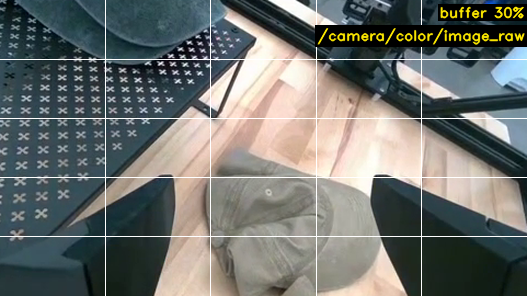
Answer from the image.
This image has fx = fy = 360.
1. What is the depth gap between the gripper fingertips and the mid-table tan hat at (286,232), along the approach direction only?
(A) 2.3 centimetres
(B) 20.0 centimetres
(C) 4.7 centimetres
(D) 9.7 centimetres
B
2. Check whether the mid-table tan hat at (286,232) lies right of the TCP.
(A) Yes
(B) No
A
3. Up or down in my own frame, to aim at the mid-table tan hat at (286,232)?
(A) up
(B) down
B
